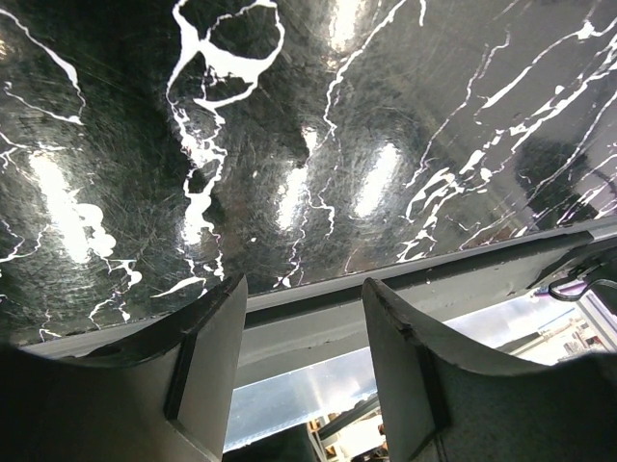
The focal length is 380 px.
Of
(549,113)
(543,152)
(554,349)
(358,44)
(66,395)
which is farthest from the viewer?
(554,349)

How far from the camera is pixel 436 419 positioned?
0.07 metres

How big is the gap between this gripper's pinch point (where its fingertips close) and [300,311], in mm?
106

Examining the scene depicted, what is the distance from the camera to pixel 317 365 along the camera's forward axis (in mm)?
370

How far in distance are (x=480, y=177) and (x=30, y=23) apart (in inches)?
7.22

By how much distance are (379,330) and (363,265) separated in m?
0.11

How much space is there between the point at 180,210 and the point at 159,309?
0.07m

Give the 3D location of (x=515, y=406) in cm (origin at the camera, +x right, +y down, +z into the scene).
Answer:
(2.6, 2.2, 4.7)

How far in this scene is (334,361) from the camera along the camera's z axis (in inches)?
15.03

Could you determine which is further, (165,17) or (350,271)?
(350,271)

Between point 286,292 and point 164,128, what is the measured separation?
14.2cm

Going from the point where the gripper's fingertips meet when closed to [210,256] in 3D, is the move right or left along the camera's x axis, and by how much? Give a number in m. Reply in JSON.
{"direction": "left", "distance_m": 0.040}

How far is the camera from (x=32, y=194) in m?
0.10

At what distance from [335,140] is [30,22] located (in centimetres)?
8.5

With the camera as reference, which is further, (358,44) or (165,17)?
(358,44)

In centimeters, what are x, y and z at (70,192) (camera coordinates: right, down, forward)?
(-6.8, -1.2, 10.6)

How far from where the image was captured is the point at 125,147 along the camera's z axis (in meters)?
0.10

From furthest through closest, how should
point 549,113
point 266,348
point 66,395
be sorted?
point 266,348, point 549,113, point 66,395

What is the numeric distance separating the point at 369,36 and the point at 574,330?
3.883ft

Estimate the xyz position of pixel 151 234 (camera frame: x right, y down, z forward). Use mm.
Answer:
(-56, 0, 133)

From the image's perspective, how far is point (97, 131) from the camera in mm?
94

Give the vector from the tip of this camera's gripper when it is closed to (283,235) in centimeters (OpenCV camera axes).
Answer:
(-0.9, -1.9, 1.6)

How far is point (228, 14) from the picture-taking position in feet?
0.27

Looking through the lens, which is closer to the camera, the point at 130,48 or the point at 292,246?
the point at 130,48

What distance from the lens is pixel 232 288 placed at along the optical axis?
0.399 ft

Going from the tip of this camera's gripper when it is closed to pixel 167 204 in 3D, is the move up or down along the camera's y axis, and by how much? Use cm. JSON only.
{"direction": "up", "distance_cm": 2.9}

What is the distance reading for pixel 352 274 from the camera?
22.8cm
